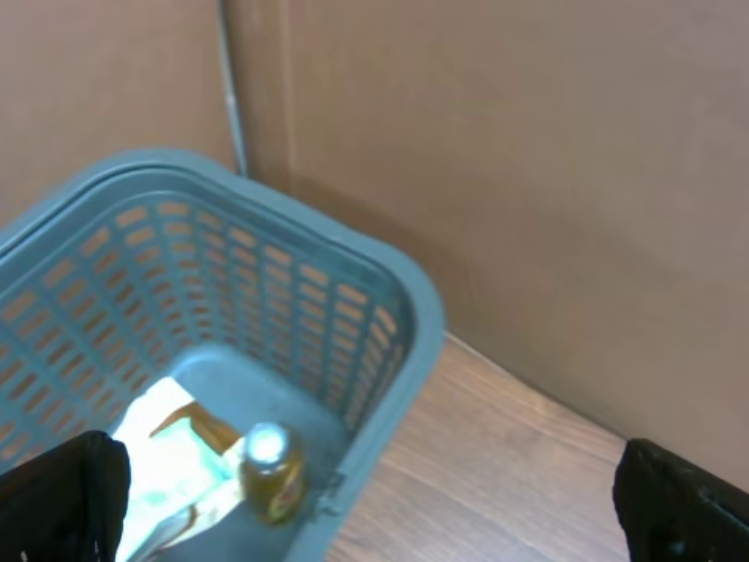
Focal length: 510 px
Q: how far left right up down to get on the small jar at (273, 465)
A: You'd go 67 millimeters to the left and 207 millimeters down.
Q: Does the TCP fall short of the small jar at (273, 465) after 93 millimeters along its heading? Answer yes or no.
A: yes
